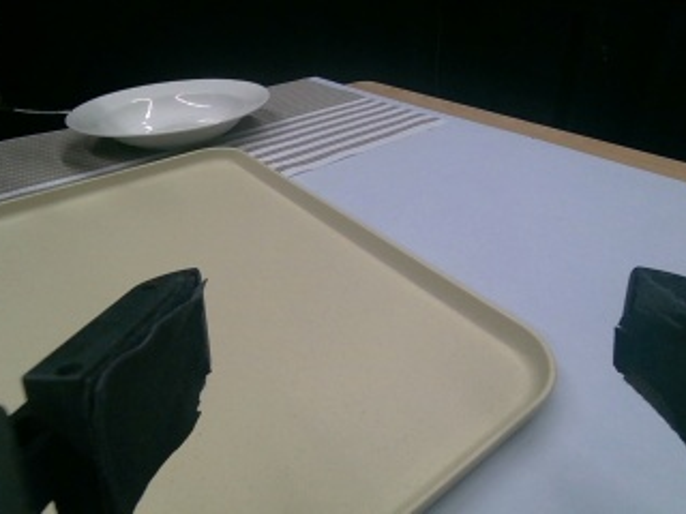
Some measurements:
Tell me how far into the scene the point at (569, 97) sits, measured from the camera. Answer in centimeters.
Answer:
approx. 126.4 centimeters
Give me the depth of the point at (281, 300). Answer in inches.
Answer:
approx. 10.5 inches
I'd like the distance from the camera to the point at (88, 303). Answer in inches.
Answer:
approx. 11.0 inches
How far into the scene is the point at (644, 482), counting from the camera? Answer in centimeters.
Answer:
approx. 16.6 centimeters
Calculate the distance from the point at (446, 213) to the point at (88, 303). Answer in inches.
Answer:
approx. 9.6 inches
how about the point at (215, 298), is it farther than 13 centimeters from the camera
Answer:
yes
